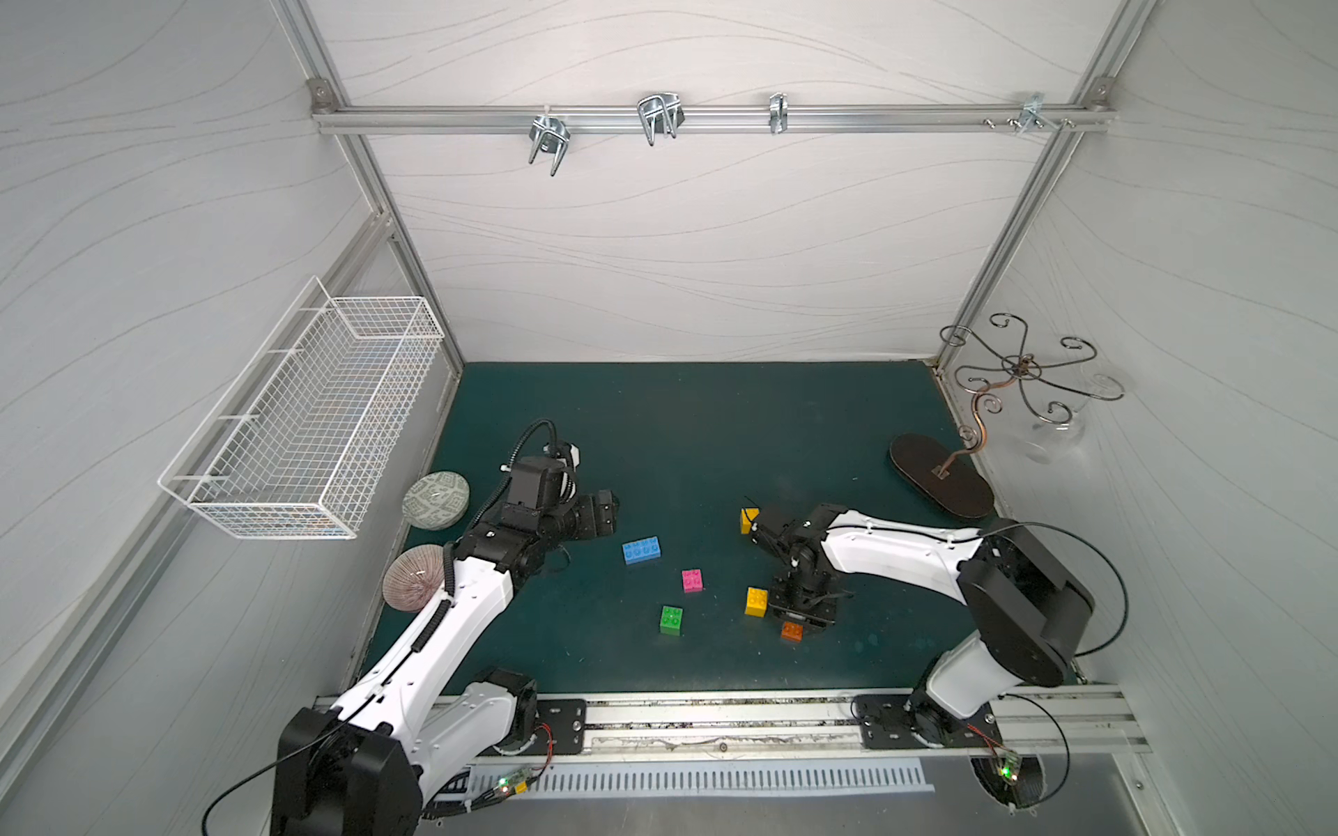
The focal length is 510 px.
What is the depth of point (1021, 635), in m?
0.45
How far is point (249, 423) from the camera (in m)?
0.62
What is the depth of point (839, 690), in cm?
80.2
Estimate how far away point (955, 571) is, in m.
0.48
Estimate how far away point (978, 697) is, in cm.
58.3
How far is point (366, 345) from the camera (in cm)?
81.8
